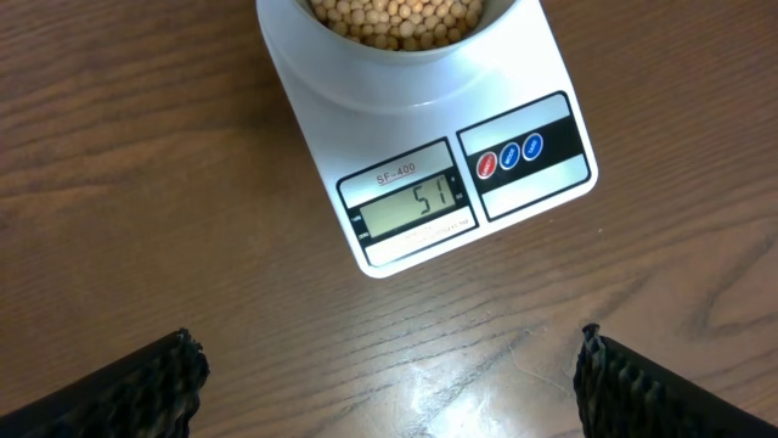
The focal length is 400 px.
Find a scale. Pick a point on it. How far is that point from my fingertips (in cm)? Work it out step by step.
Where the fingertips would meet: at (387, 359), depth ≈ 9.5 cm
Scale: at (446, 138), depth ≈ 22.2 cm
Ahead = object depth − fingertip depth = 22.2 − 9.5 = 12.7 cm
Right of the fingertips ≈ 3.2 cm
Down from the fingertips ≈ -8.0 cm
Straight-line distance = √(ahead² + right² + down²) = √(12.7² + 3.2² + (-8.0)²) = 15.3 cm
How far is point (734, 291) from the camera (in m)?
0.25
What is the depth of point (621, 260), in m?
0.25
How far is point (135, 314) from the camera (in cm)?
23.5
